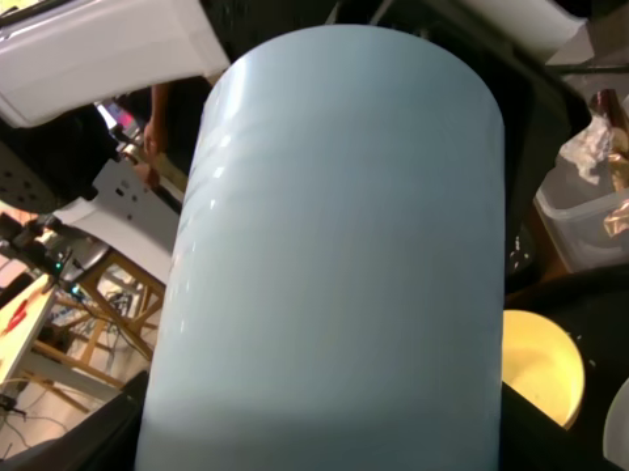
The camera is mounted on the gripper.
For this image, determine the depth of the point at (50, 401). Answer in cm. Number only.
256.5
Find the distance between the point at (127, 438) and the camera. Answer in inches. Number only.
2.8
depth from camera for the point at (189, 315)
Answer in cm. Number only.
7.3
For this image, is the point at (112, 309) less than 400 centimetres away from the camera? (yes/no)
Yes
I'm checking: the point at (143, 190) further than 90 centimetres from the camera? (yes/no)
No
